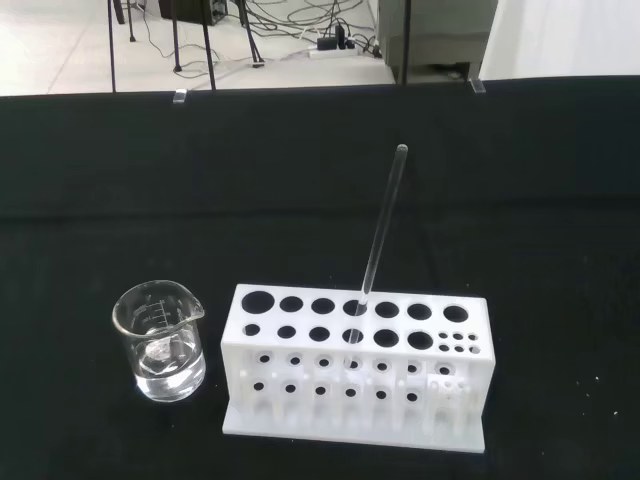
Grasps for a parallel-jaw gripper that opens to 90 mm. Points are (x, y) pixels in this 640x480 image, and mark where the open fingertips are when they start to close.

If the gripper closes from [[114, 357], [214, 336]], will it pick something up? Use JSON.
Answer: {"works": true}

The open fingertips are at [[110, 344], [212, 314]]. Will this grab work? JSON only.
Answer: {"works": true}

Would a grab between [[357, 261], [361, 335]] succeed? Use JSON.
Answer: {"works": true}

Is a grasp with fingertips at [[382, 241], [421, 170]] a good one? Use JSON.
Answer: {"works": true}

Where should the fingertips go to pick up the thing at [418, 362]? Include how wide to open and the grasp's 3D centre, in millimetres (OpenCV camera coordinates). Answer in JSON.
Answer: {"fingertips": [[366, 238], [412, 170]], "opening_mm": 90, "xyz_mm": [49, -28, 442]}

